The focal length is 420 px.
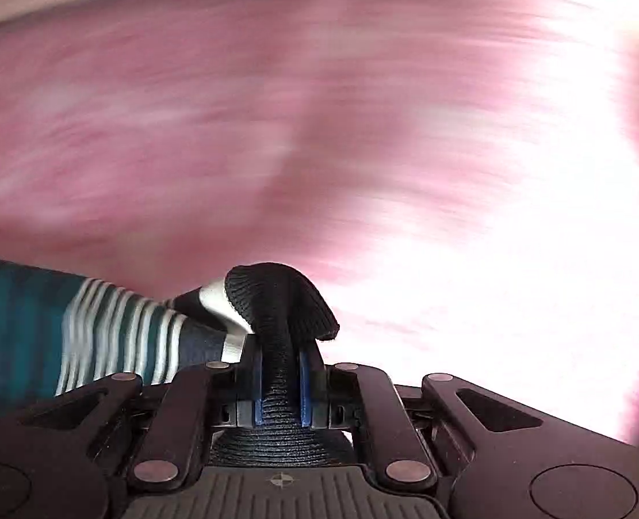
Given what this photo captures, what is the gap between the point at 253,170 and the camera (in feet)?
0.901

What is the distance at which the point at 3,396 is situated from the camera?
0.174 meters

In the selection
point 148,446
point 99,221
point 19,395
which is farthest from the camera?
point 99,221

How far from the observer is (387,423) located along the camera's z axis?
0.073m

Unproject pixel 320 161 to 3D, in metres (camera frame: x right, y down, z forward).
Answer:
(0.001, -0.065, 0.281)

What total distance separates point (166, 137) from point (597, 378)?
1.095 feet

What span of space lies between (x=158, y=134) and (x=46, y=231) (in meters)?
0.107

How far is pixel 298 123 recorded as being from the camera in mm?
297

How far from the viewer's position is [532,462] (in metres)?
0.057

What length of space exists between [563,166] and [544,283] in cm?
11.2

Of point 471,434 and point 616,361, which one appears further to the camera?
point 616,361

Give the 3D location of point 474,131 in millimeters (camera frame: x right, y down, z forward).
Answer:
(120, -96, 302)

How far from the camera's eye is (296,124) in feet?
0.971

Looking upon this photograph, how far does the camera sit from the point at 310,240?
0.251 metres

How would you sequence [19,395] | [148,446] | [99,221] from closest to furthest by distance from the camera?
[148,446]
[19,395]
[99,221]

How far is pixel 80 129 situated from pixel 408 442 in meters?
0.327

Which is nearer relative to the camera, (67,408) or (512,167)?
(67,408)

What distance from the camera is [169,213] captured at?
253 millimetres

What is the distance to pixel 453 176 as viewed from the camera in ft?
0.917

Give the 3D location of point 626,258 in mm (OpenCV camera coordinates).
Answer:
(230, 2, 258)

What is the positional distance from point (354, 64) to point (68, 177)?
0.802 ft

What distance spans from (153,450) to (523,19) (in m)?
0.524

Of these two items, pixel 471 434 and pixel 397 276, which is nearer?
pixel 471 434
